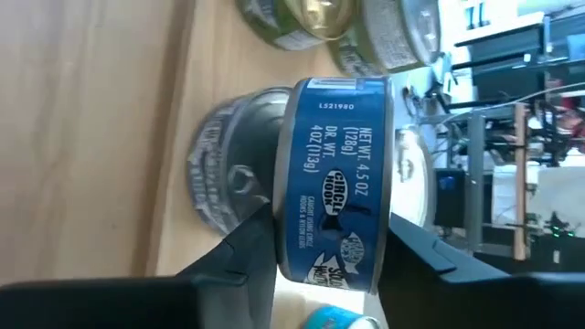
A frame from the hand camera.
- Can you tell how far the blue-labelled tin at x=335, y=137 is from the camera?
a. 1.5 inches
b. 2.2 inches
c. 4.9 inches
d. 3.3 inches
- d. 3.3 inches
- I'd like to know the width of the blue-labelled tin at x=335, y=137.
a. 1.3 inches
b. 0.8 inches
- a. 1.3 inches
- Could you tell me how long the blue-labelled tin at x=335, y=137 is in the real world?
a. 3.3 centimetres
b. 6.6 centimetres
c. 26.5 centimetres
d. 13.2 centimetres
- b. 6.6 centimetres
